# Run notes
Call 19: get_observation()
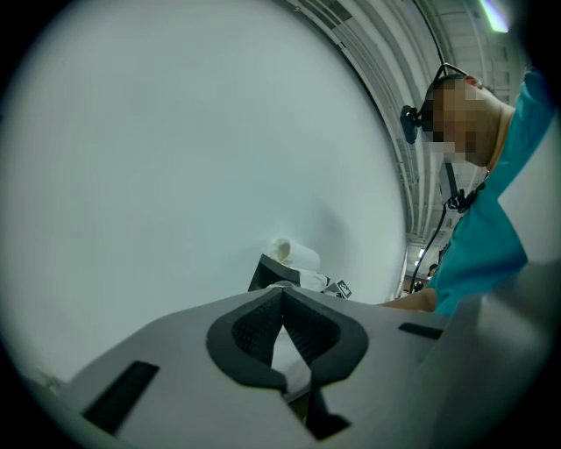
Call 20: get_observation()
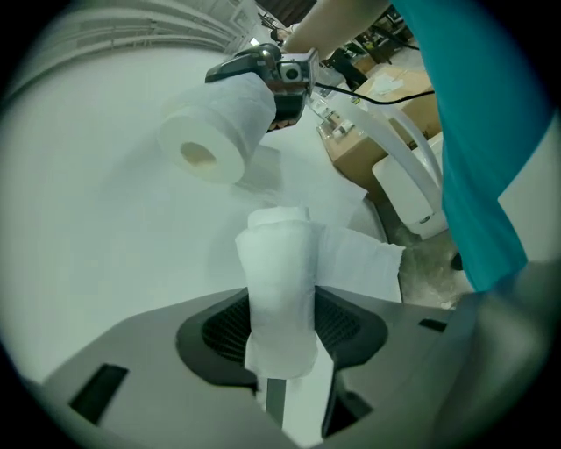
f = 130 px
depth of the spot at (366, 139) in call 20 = 0.54m
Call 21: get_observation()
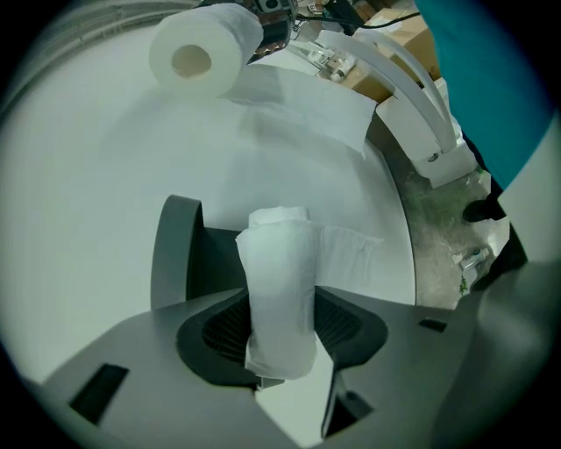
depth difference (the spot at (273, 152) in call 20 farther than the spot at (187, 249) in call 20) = 0.24m
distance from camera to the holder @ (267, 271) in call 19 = 0.28m
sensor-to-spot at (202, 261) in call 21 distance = 0.14m
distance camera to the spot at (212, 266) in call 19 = 0.24m
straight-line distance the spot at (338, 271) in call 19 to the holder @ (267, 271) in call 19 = 0.39m
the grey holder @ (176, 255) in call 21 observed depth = 0.06m
